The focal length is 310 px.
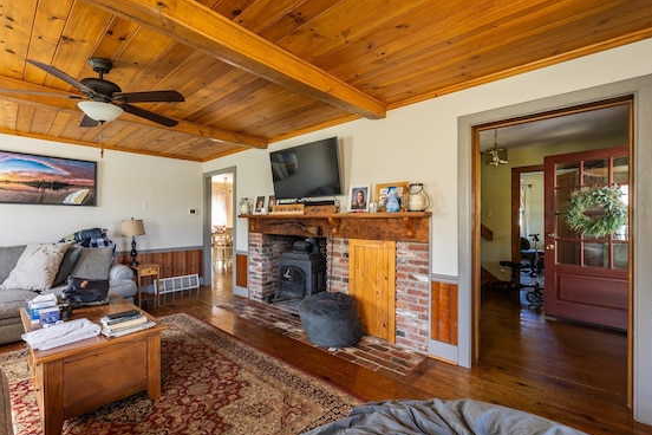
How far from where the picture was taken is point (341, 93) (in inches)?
103

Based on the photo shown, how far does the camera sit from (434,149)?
284 centimetres

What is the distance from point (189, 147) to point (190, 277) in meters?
2.25

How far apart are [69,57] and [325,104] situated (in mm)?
2036

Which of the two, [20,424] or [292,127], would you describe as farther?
[292,127]

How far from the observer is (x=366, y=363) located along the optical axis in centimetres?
264

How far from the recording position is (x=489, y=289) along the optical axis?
535 cm

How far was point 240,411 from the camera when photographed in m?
1.97

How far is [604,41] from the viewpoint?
2064 mm

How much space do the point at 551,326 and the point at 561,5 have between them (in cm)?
331

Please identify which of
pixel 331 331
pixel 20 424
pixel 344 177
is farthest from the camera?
pixel 344 177

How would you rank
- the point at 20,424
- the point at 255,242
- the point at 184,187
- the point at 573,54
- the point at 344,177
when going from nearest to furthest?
the point at 20,424, the point at 573,54, the point at 344,177, the point at 255,242, the point at 184,187

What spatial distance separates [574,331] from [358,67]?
11.8ft

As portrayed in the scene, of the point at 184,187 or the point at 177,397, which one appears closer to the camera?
the point at 177,397

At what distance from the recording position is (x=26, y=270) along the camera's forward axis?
10.8 feet

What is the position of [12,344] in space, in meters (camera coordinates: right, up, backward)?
(-3.10, -1.26, -2.99)

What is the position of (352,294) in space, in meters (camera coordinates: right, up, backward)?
(0.29, -0.85, -3.40)

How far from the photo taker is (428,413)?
1148mm

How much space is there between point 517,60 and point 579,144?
3.44m

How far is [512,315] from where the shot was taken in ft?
13.2

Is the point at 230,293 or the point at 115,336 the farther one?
the point at 230,293

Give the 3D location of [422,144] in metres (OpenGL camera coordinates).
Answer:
(0.89, 0.67, -2.92)

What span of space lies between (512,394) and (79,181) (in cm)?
566
